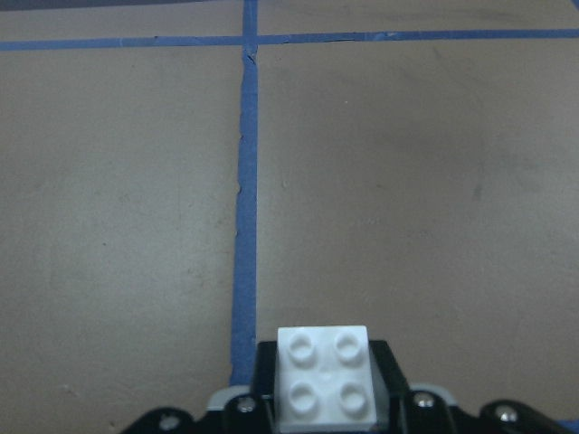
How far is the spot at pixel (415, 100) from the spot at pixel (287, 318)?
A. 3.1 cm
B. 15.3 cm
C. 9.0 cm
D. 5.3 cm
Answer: B.
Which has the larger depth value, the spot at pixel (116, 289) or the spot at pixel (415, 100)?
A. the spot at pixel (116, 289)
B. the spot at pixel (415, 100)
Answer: B.
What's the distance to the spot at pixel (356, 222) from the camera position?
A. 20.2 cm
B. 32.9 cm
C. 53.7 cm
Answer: A.
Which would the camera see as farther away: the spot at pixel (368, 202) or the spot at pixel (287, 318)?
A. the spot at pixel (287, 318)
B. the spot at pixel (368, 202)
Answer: B.
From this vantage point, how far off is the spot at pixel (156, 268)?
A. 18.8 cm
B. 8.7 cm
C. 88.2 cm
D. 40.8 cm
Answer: A.
